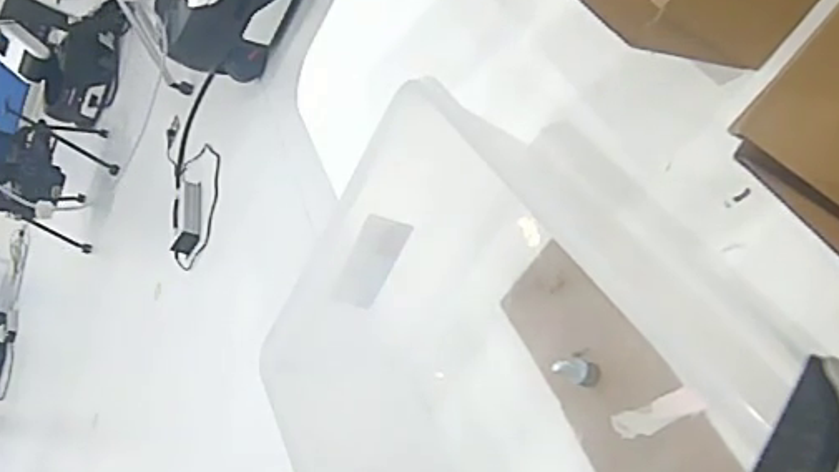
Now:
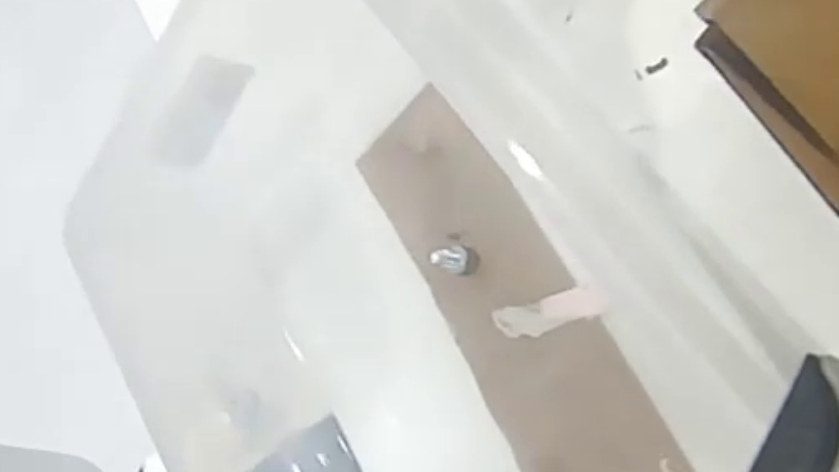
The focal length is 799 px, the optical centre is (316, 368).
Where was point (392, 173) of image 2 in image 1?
[529, 307]
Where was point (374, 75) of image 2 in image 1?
[515, 232]
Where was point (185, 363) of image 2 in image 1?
[344, 466]
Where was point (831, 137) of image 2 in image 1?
out of view
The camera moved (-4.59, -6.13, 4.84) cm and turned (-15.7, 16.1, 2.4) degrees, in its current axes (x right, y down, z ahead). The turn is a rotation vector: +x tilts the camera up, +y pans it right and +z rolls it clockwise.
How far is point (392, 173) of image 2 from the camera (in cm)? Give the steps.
In image 1: (529, 307)
Lens distortion: small
Corrected for the turn = (529, 307) rotated by (15.7, -16.1, -2.4) degrees = (297, 76)
Parallax in y = 76 - 173 = -97 px
Pixels from centre = 76 - 368 = -292 px
Depth = (focal length · move down - pixels from centre · move ahead) / parallax = (799 · (-6.13) - (-292) · 4.84) / (-97) = (-4897.87 - (-1413.28)) / (-97) = -3484.59 / (-97) = 35.9 cm
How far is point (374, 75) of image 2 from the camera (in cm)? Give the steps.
In image 1: (515, 232)
Lens distortion: small
Corrected for the turn = (515, 232) rotated by (15.7, -16.1, -2.4) degrees = (282, -8)
Parallax in x = 282 - 374 = -92 px
Pixels from centre = 282 - 316 = -34 px
Depth = (focal length · move right - pixels from centre · move ahead) / parallax = (799 · (-4.59) - (-34) · 4.84) / (-92) = (-3667.41 - (-164.56)) / (-92) = -3502.85 / (-92) = 38.1 cm
